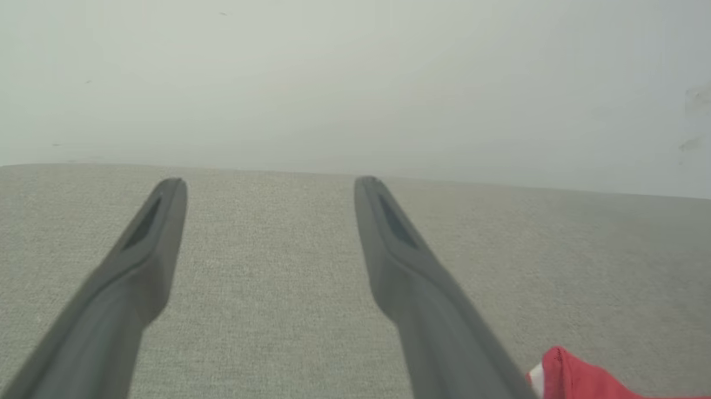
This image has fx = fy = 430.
1. Say whether the spot at [503, 149] is located less than 160 cm from the camera that shot this. Write 1 for yes and 0 for no.
1
2. Distance of the spot at [211, 285] from the lens?
Maybe 31.6 cm.
3. Let me check the distance from the spot at [211, 285] to the spot at [597, 233].
Around 39.7 cm.
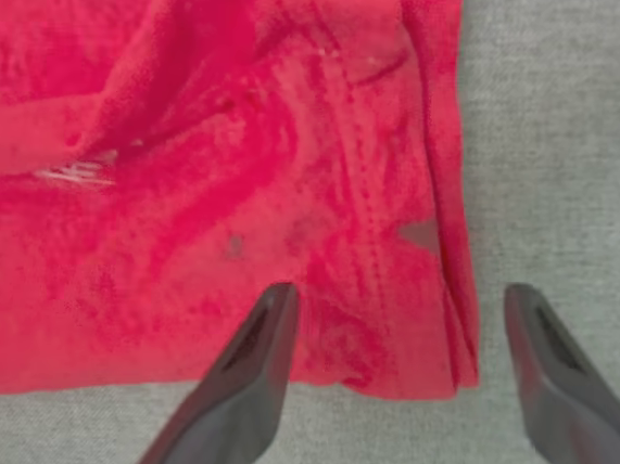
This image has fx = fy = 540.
4. Say whether the spot at [405, 276] is located less than 30 cm from the camera that shot this. Write 1 for yes and 0 for no.
1
5. Distance of the spot at [366, 138] from the lens?
Maybe 11.5 cm.
6. Let me check the distance from the spot at [405, 276] to the spot at [366, 138].
Around 3.2 cm.
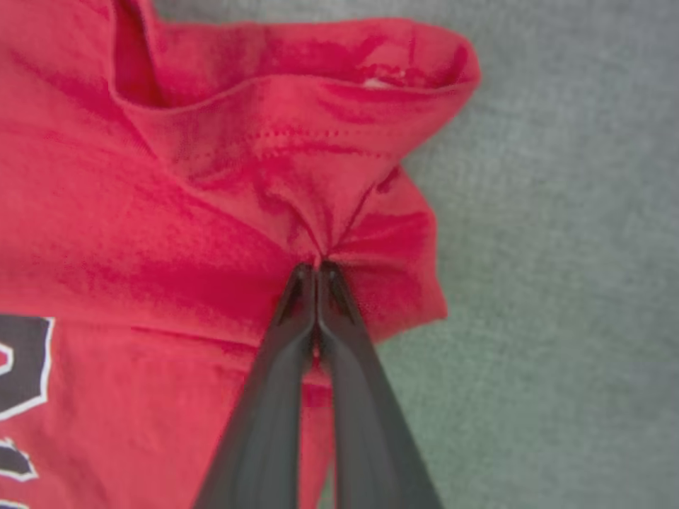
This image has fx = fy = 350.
7. Say whether the spot at [312, 232] is located less than 20 cm from the camera that shot this. Write 1 for yes and 0 for no.
1
8. Distance of the spot at [583, 207] from the lens?
Maybe 10.8 cm.
9. Let me check the distance from the spot at [119, 126] to the spot at [197, 183].
Around 3.2 cm.
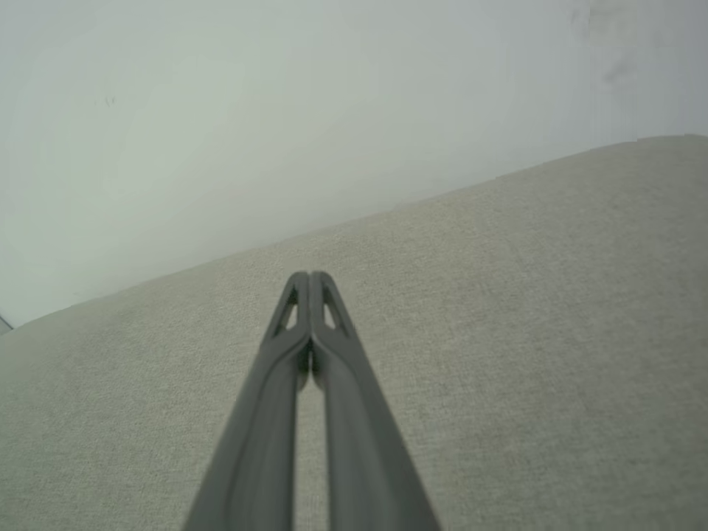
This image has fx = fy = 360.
10. Say whether the spot at [91, 325] is located less than 60 cm from the camera that shot this. Write 1 for yes and 0 for no.
1
11. Distance of the spot at [94, 350] from the lens?
Maybe 38.1 cm.
12. Let me check the distance from the spot at [32, 195] to the spot at [134, 71].
Around 35.9 cm.
